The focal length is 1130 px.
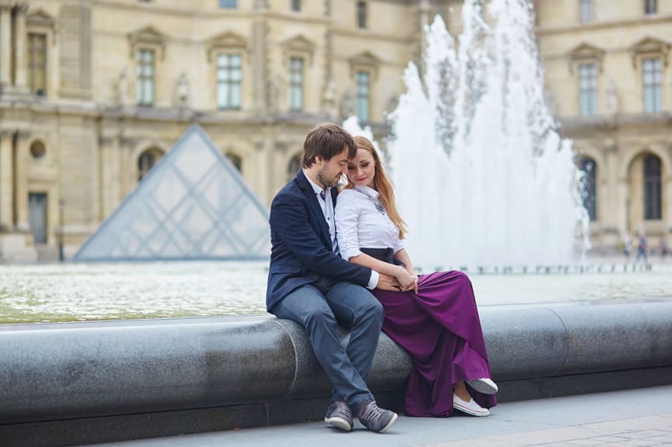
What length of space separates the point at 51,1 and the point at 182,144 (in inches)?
528

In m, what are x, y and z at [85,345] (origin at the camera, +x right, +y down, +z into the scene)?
(-1.36, 0.66, 6.12)

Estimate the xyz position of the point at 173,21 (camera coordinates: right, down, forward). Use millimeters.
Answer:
(-6324, -7883, 44031)

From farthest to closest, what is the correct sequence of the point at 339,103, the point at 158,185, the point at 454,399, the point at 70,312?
the point at 339,103
the point at 158,185
the point at 70,312
the point at 454,399

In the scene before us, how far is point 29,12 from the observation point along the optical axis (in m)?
39.8

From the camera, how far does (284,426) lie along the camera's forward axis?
686 cm

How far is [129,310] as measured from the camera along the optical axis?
9.84 metres

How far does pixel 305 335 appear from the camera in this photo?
6.74 m

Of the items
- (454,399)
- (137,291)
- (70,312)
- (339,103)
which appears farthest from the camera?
(339,103)

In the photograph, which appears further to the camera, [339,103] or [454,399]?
[339,103]

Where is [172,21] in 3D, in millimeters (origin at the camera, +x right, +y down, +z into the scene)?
(-6385, -7883, 44031)

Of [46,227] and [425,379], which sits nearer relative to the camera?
[425,379]

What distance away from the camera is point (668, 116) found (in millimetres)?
45594

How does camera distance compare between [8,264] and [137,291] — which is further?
[8,264]

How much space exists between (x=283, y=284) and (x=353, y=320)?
1.72 ft

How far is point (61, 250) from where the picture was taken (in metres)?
37.9

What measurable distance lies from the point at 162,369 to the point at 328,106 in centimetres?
3998

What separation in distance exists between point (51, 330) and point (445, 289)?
2380 millimetres

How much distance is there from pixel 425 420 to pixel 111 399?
6.44 feet

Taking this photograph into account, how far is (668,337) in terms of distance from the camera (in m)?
8.36

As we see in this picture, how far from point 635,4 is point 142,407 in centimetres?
4437

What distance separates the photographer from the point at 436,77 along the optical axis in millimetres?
37281

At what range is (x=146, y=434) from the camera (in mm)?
6457
